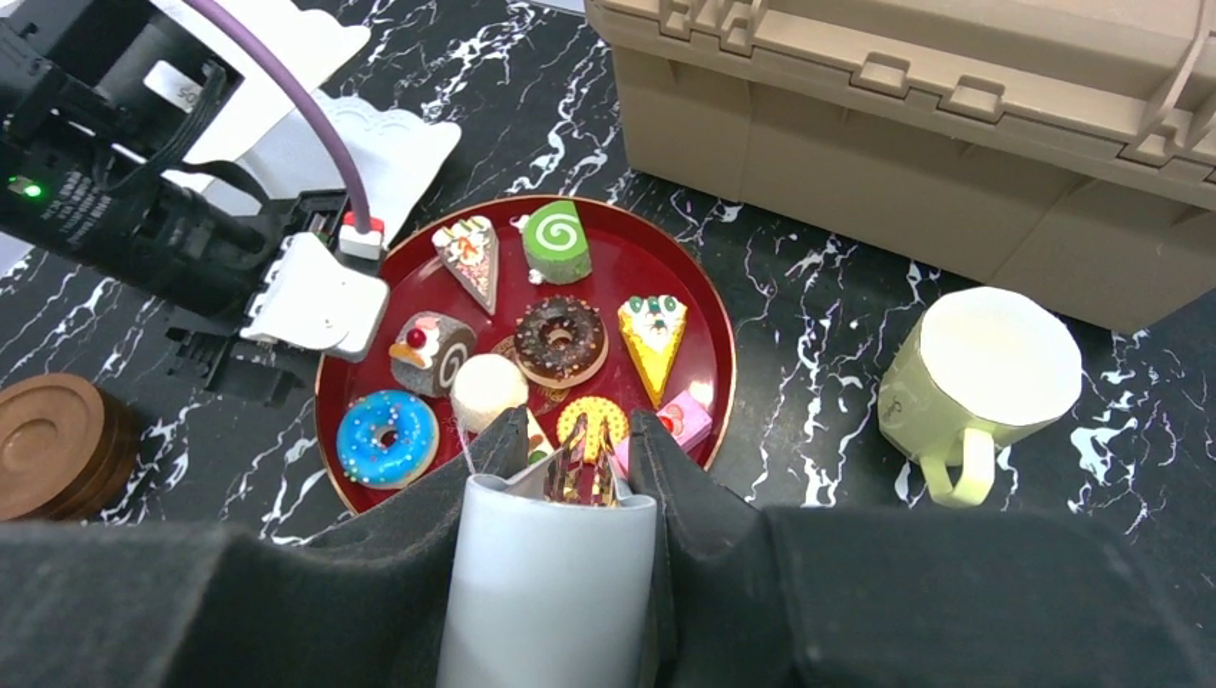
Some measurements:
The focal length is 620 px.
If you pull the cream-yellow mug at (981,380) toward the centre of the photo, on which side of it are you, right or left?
left
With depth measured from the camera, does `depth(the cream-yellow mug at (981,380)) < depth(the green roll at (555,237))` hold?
yes
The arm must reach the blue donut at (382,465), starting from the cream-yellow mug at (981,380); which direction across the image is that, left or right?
left
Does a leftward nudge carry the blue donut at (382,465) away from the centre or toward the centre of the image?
away from the centre
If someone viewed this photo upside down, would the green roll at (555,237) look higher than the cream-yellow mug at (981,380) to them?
no
